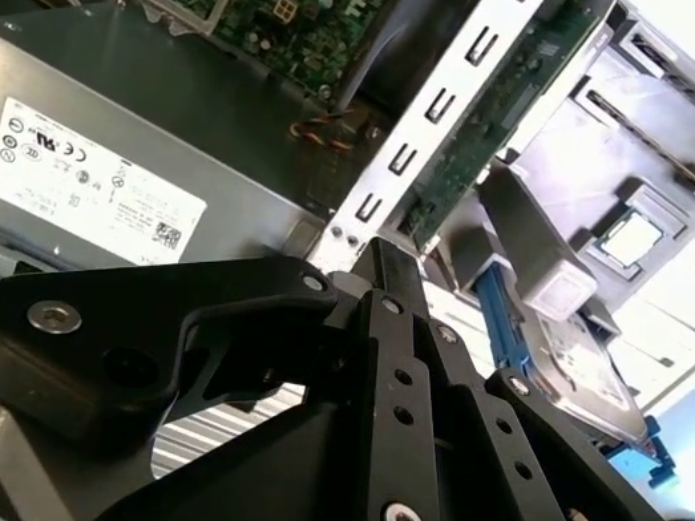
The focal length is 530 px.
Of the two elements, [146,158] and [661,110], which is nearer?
[146,158]

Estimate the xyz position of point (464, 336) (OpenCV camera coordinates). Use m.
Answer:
(0.098, 0.064, 0.436)

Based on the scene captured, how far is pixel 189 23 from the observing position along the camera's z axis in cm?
29.0

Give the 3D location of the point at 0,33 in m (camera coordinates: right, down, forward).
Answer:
(-0.120, -0.078, 0.188)

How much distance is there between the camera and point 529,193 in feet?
1.05

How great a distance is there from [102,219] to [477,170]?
0.601 feet

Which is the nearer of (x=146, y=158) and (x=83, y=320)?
(x=83, y=320)

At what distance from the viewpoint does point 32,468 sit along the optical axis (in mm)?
64

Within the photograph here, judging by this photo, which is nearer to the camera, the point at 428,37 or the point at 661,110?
the point at 428,37

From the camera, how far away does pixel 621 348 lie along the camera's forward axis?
439 millimetres

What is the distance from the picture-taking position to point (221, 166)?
0.21 metres

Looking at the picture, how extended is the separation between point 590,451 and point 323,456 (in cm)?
5.6

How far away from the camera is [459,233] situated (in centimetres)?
38.3

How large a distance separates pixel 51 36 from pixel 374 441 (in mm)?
212

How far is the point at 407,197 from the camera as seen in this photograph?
1.124ft

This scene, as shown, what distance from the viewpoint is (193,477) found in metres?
0.06

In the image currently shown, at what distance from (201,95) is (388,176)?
0.363ft
